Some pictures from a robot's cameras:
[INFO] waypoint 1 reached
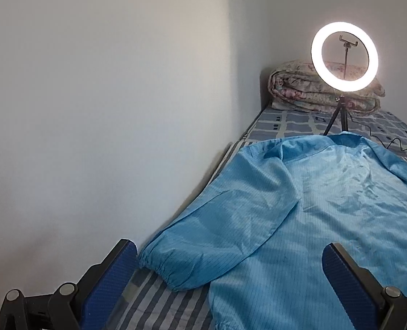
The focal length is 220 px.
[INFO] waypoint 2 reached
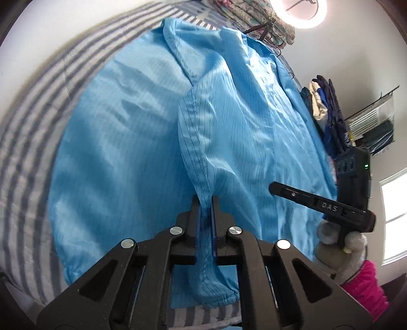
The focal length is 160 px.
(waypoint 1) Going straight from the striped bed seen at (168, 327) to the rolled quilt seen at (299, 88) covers 51.3 inches.
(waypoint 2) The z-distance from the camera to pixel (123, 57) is 6.5 inches.
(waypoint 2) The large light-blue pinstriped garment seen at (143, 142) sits 5.7 inches from the camera.
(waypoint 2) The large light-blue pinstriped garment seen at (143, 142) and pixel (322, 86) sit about 28.0 inches from each other.
